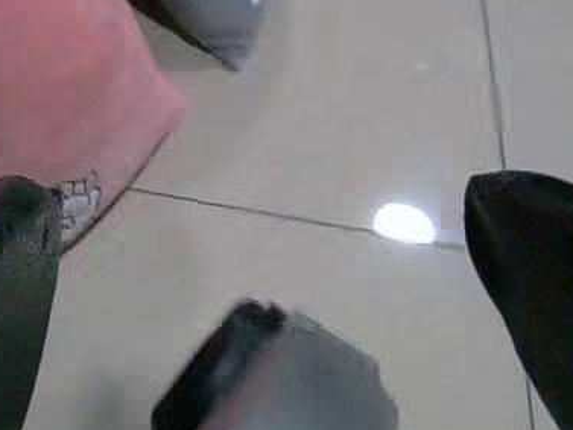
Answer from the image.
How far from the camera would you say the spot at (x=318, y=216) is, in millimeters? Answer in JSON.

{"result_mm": 542}

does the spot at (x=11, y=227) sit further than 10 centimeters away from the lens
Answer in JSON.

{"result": false}

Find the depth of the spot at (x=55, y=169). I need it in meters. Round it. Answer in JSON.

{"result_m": 0.43}

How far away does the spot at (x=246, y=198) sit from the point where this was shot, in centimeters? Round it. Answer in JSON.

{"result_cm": 54}

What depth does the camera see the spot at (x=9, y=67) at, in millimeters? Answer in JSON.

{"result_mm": 347}

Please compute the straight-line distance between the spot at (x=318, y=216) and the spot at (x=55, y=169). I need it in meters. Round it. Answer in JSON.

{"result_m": 0.22}

